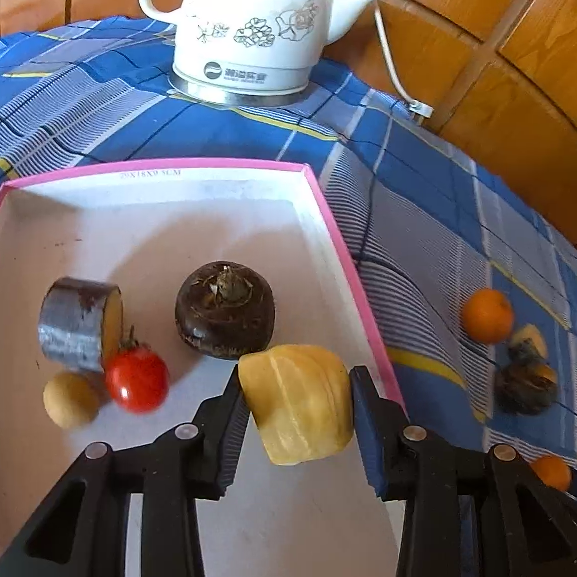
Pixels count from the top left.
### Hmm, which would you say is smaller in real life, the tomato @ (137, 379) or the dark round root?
the tomato

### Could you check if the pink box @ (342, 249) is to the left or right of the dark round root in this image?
right

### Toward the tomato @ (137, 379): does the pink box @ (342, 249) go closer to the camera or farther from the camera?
closer

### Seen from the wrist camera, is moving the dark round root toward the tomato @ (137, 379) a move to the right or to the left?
left

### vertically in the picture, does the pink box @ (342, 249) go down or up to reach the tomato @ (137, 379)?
down

